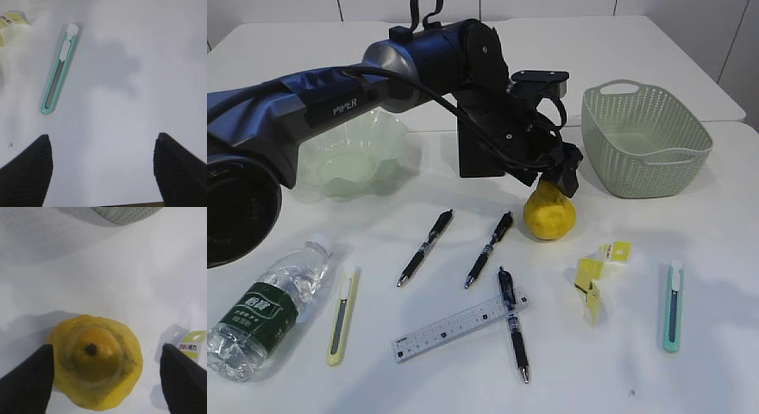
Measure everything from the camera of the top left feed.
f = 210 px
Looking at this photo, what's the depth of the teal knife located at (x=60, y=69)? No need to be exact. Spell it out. twenty-eight centimetres
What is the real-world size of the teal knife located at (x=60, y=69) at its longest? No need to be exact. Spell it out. thirteen centimetres
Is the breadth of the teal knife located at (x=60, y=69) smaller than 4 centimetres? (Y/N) Y
